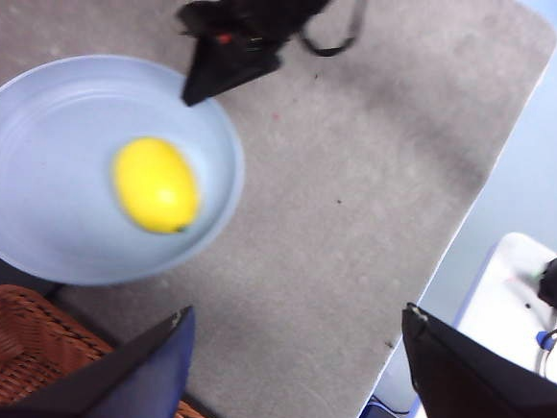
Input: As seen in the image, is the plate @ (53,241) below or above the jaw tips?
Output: Above
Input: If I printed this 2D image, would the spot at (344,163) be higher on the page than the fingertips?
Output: Yes
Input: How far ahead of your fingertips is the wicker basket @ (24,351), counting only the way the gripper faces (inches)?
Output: 7.4 in
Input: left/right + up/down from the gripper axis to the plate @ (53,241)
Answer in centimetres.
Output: Left by 22.0 cm / down by 7.4 cm
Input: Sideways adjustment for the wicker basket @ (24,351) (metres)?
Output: Left by 0.226 m
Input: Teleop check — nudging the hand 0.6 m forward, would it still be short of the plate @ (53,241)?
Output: No
